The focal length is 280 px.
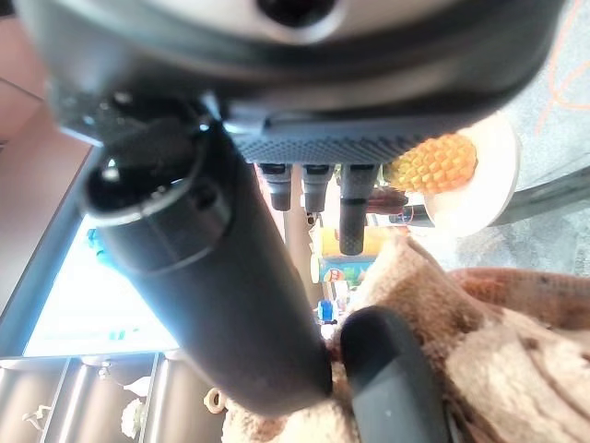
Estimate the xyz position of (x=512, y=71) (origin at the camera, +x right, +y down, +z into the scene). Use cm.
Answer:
(4.1, -2.9, 5.2)

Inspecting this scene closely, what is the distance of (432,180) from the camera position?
0.377 meters

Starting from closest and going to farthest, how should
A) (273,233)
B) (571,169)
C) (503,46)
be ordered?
(503,46) → (273,233) → (571,169)

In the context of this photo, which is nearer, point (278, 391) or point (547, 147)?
point (278, 391)

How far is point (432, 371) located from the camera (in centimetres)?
8.1

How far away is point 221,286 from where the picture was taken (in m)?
0.061

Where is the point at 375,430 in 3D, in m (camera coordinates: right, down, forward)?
(0.022, 0.054, 0.075)

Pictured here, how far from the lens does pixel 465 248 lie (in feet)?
1.401

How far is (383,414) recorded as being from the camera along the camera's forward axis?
74 millimetres

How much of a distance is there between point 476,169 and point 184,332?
1.355 ft

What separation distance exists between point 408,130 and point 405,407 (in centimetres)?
7.0

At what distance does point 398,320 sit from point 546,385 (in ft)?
0.127

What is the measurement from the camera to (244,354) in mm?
70

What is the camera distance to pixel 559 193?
30.3 cm

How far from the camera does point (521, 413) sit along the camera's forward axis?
0.230ft

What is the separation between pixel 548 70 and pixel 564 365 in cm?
36.6

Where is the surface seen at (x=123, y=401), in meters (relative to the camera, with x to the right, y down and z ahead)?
(-0.560, 0.562, 0.899)

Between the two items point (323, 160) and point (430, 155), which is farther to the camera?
point (430, 155)

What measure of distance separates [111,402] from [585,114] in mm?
1255

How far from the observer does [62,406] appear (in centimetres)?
80.2

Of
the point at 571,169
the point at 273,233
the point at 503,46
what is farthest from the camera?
the point at 571,169

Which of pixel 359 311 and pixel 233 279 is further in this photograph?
pixel 359 311
